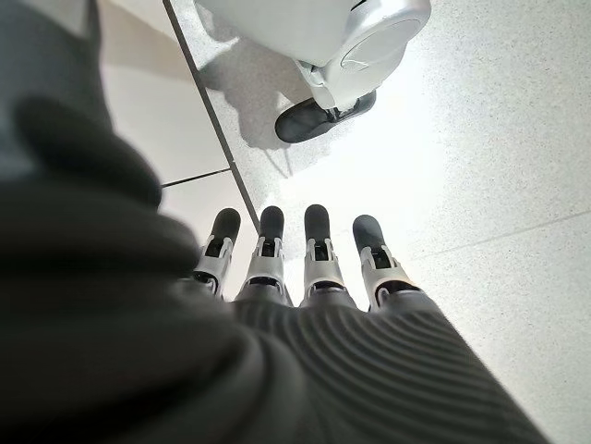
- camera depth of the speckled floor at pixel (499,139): 44.6 cm
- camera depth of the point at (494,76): 42.7 cm
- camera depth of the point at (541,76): 42.2 cm
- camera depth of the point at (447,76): 43.7 cm
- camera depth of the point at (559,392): 52.1 cm
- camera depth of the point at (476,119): 44.4 cm
